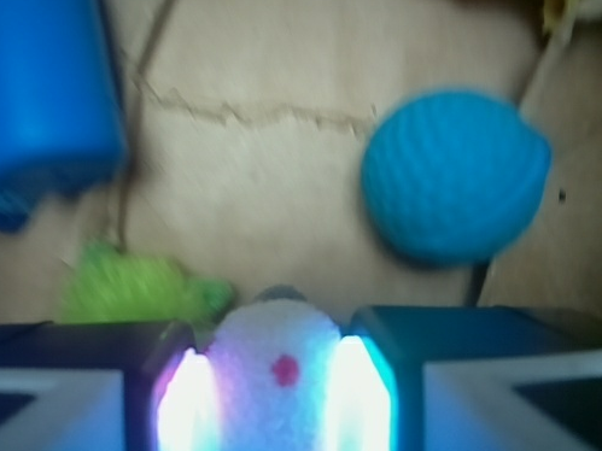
Prompt: Quick check: width of the blue knitted ball? Use m. Format: JSON
Response: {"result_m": 0.038}

